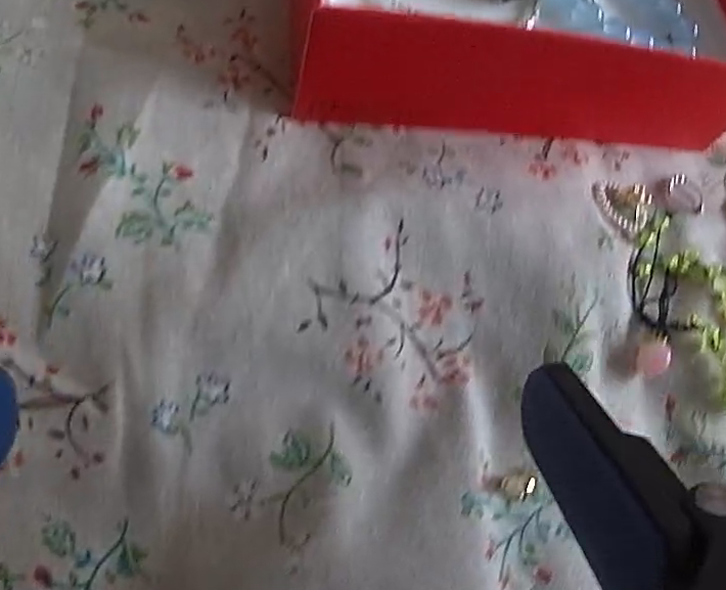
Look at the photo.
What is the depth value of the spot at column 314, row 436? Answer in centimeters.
16.9 centimeters
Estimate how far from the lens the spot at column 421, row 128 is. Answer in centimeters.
21.1 centimeters
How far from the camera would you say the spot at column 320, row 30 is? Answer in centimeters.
15.8 centimeters
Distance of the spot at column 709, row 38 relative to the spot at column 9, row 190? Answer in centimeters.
26.1 centimeters
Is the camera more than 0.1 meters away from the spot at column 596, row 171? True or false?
true
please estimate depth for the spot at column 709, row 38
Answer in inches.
8.3 inches
